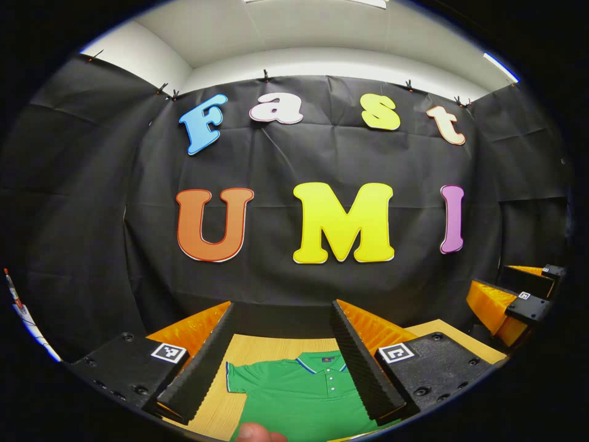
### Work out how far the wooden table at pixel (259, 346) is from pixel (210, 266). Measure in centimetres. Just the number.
36.3

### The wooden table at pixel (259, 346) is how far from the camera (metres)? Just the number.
0.529

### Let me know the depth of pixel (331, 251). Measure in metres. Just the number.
0.622

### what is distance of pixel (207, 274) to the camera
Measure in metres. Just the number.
0.617

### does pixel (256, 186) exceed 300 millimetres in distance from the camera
Yep.

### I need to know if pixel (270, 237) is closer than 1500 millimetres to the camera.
Yep.

